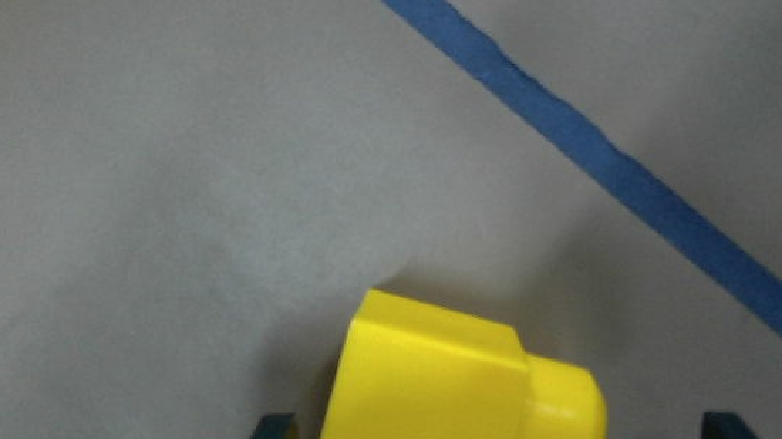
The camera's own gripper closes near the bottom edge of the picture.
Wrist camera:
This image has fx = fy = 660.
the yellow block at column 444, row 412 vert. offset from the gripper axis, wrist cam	up 1.6 centimeters
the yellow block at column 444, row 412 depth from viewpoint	13.1 centimeters
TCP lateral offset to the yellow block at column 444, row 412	left 1.4 centimeters
